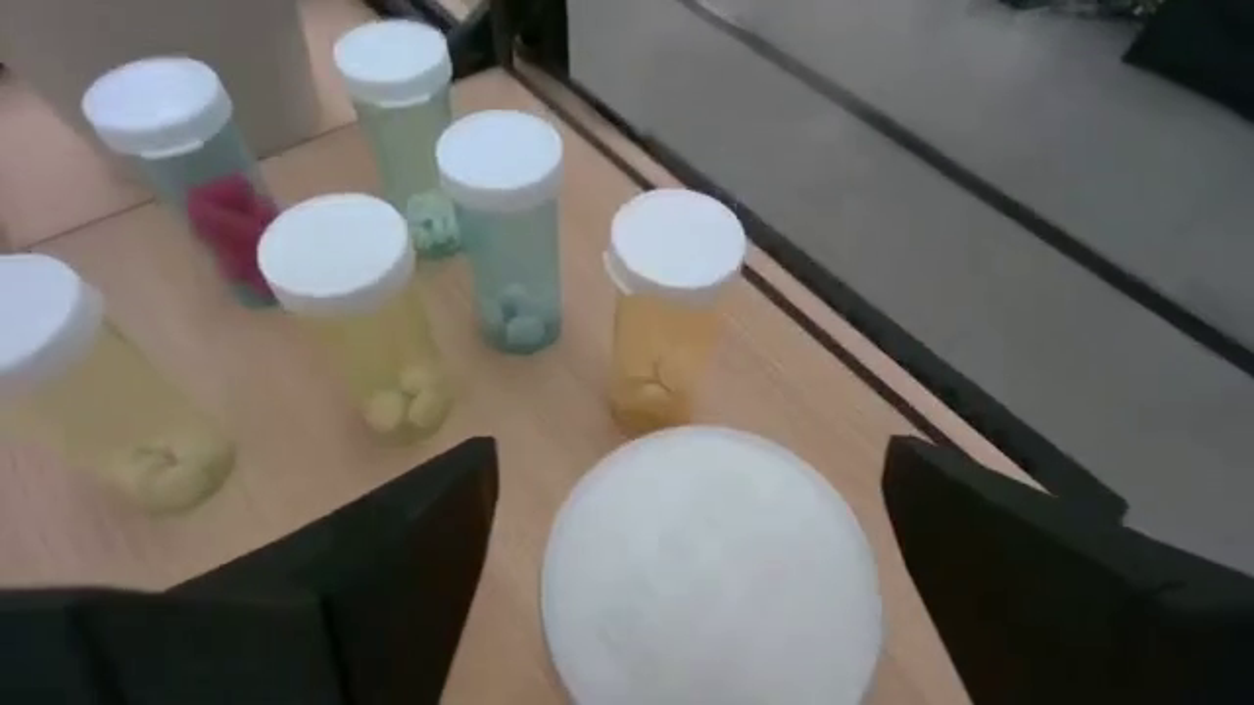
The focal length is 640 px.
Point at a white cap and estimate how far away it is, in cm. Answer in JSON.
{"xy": [498, 147], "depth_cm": 13.5}
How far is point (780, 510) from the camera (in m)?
0.087
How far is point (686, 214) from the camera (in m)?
0.127
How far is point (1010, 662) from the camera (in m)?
0.076
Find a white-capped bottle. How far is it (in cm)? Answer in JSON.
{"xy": [337, 253], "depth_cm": 11.6}
